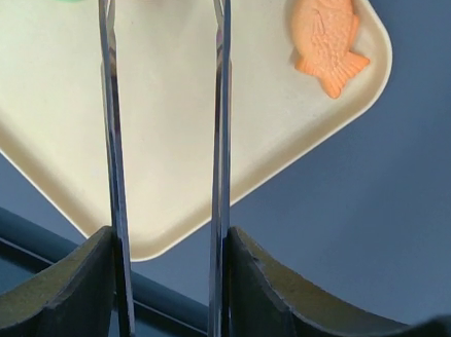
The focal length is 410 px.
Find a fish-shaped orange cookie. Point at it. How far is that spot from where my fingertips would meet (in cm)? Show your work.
Where the fingertips would meet: at (171, 233), depth ≈ 14.9 cm
Fish-shaped orange cookie: at (323, 21), depth ≈ 21.2 cm
Ahead = object depth − fingertip depth = 21.2 − 14.9 = 6.3 cm
Right of the fingertips ≈ 7.9 cm
Down from the fingertips ≈ -10.4 cm
Distance = √(ahead² + right² + down²) = √(6.3² + 7.9² + (-10.4)²) = 14.5 cm
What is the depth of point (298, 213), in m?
0.276
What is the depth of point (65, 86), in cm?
24.9
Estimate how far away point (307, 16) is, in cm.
21.0
